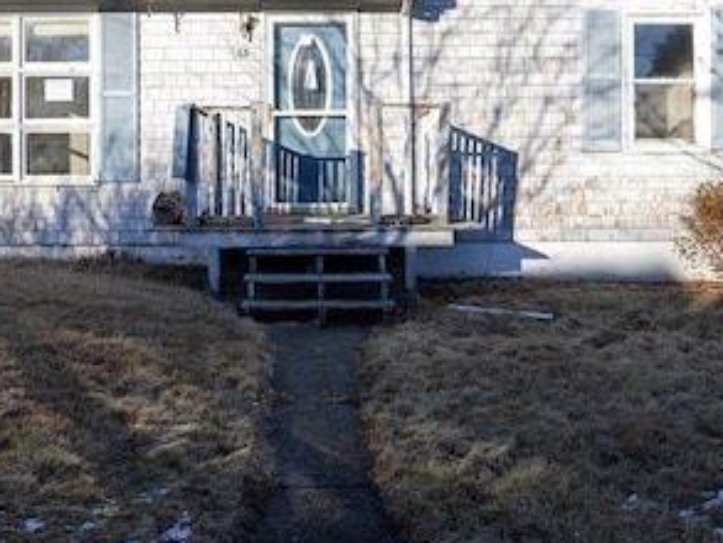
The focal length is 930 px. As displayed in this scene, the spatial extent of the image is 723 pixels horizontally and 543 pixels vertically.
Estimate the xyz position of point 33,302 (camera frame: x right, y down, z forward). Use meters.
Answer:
(-2.60, 0.23, 7.39)

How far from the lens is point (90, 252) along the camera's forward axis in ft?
32.2

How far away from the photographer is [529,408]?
5450 millimetres

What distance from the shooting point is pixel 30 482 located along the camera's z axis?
4276 mm

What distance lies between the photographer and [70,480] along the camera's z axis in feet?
14.2

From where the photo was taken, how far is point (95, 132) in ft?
31.7

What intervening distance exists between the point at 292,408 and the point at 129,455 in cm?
136

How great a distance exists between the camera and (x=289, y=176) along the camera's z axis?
32.5ft

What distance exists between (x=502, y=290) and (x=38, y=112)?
5.20 meters

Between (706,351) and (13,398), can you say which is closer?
(13,398)

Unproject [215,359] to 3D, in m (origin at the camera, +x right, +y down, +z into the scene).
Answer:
(-0.99, 0.58, 6.42)

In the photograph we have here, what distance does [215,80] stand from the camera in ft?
31.7

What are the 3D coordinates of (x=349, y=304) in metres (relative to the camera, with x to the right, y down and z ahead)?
(-0.11, 0.27, 8.21)

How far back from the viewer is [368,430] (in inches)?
212

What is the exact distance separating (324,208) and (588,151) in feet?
9.49

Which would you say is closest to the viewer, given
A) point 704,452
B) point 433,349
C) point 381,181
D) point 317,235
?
point 704,452

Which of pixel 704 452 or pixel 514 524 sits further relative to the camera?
pixel 704 452

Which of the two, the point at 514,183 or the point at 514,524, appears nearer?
the point at 514,524

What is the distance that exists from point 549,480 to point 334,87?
624 cm

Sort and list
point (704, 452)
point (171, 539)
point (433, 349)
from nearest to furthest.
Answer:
point (171, 539) < point (704, 452) < point (433, 349)

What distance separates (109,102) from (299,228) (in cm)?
280

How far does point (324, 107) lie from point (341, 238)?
2031 millimetres

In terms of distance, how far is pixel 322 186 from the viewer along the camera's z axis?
9.95 metres
